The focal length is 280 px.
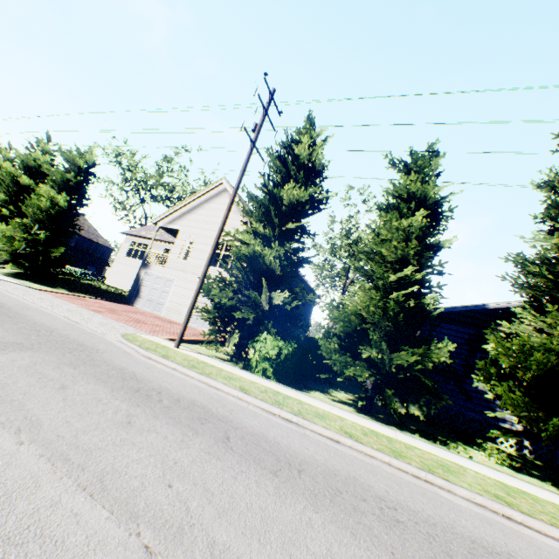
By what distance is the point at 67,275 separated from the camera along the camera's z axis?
2327 cm

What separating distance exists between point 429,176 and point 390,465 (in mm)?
9587

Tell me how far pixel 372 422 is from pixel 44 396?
7.75 metres

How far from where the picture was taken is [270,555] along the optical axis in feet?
6.97

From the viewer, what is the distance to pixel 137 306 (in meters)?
21.2

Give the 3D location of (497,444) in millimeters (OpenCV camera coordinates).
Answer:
(8790, 6641, 11273)

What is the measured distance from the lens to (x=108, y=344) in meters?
7.60

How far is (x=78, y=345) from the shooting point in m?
6.51

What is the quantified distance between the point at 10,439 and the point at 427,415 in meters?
14.2

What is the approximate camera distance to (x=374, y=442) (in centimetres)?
592

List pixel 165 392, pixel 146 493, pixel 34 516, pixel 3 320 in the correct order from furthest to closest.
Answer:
pixel 3 320, pixel 165 392, pixel 146 493, pixel 34 516

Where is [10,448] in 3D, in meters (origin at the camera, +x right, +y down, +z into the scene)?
(-2.29, 1.44, 2.38)

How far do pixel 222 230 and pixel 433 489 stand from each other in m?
9.86

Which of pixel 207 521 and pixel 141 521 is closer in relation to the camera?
pixel 141 521

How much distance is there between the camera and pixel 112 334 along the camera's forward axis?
30.2 feet

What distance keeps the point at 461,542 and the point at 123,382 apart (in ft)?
17.5

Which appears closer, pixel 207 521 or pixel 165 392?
pixel 207 521

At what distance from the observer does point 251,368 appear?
11.0 metres

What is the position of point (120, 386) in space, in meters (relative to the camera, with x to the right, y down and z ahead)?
(-2.68, 1.81, 4.73)

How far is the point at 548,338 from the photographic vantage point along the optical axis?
8.52m

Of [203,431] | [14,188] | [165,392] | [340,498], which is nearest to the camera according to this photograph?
[340,498]

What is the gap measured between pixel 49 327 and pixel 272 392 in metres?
6.20

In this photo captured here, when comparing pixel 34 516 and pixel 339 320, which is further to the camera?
pixel 339 320
